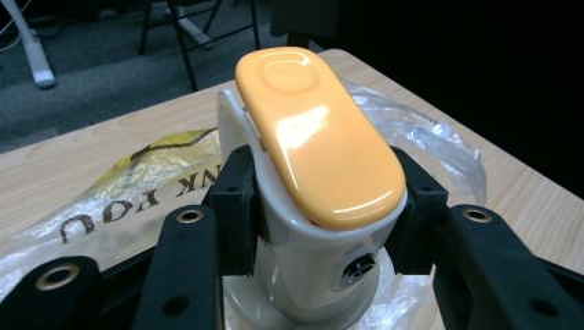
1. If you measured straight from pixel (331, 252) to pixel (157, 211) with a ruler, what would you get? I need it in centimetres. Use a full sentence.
The 3D distance between pixel (331, 252) and pixel (157, 211) comes to 15.9 centimetres.
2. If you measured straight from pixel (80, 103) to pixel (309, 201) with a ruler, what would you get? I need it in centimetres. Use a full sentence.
The 3D distance between pixel (80, 103) and pixel (309, 201) comes to 150.3 centimetres.
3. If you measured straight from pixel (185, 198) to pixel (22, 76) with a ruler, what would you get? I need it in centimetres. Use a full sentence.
The 3D distance between pixel (185, 198) and pixel (22, 76) comes to 162.8 centimetres.
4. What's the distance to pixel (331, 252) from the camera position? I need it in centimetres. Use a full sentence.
The estimated depth of pixel (331, 252) from the camera is 7.7 centimetres.
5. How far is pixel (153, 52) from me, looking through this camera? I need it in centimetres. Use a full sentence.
The estimated depth of pixel (153, 52) from the camera is 156.6 centimetres.
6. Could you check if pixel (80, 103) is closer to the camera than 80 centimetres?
No
